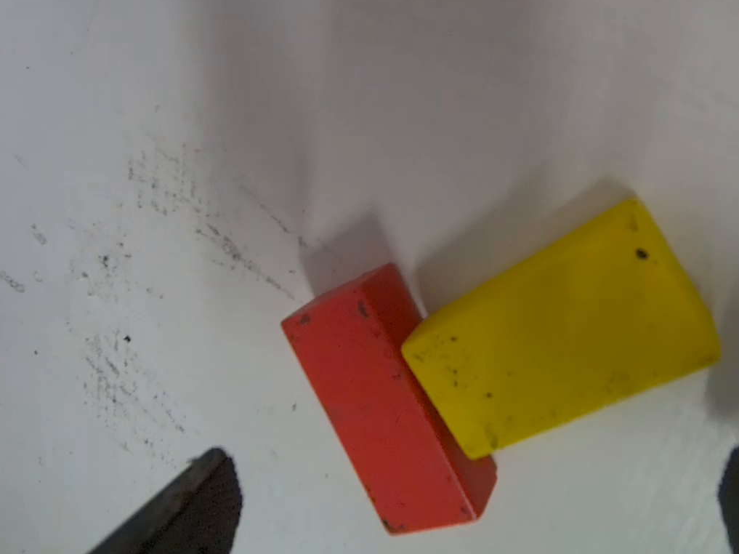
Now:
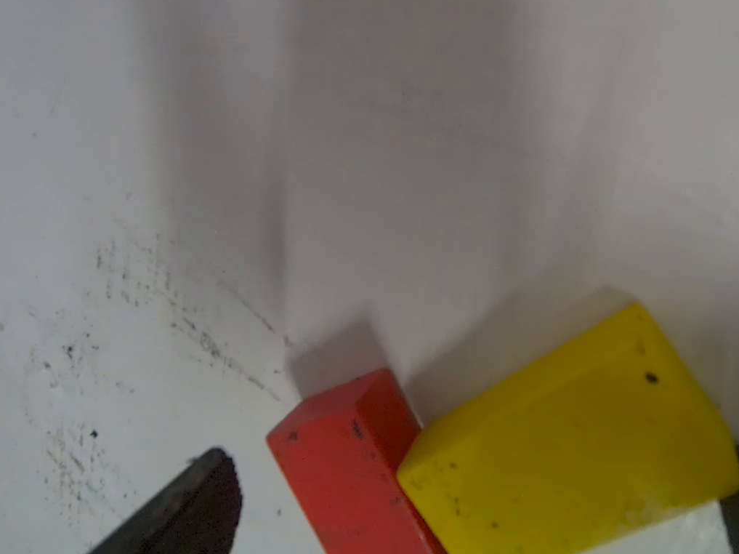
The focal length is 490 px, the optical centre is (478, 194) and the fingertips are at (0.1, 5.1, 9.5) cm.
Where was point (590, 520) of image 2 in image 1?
[577, 391]
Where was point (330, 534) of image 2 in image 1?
[339, 411]
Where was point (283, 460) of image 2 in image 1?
[296, 343]
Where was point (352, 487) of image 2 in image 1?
[358, 365]
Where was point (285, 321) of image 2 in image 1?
[299, 221]
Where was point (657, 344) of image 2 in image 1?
[648, 225]
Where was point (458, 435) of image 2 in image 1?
[459, 311]
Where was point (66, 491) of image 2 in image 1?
[103, 395]
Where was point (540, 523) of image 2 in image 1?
[531, 394]
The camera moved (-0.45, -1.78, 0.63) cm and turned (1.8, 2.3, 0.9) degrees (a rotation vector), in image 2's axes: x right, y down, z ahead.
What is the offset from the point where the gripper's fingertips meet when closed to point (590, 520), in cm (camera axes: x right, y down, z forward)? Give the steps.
Same point in image 1: (577, 391)
Lens distortion: small
With the camera's turn undone = (577, 391) rotated by (-1.8, -2.3, -0.9) degrees = (561, 406)
Shift in y = 406 - 520 = -114 px
Pixels from centre = 406 - 194 = 212 px
Depth = (focal length · move down - pixels from centre · move ahead) / shift = (490 · (-1.78) - 212 · 0.63) / (-114) = (-872.2 - 133.56) / (-114) = -1005.76 / (-114) = 8.8 cm
Right of the camera ≈ 2.0 cm
Down from the camera ≈ 5.5 cm
Offset = (right, down, depth) - fingertips = (2.0, 5.5, 8.8) - (0.1, 5.1, 9.5) = (1.9, 0.4, -0.7) cm
If I closed now, would that point be between the fingertips? yes
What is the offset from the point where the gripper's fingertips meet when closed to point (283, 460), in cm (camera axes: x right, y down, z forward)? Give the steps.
Same point in image 1: (296, 343)
Lens distortion: small
With the camera's turn undone = (296, 343) rotated by (-1.8, -2.3, -0.9) degrees = (274, 366)
Shift in y = 366 - 460 = -94 px
Pixels from centre = 366 - 194 = 172 px
Depth = (focal length · move down - pixels from centre · move ahead) / shift = (490 · (-1.78) - 172 · 0.63) / (-94) = (-872.2 - 108.36) / (-94) = -980.56 / (-94) = 10.4 cm
Right of the camera ≈ -4.1 cm
Down from the camera ≈ 5.3 cm
Offset = (right, down, depth) - fingertips = (-4.1, 5.3, 10.4) - (0.1, 5.1, 9.5) = (-4.2, 0.2, 0.9) cm
If I closed now, would that point be between the fingertips? maybe
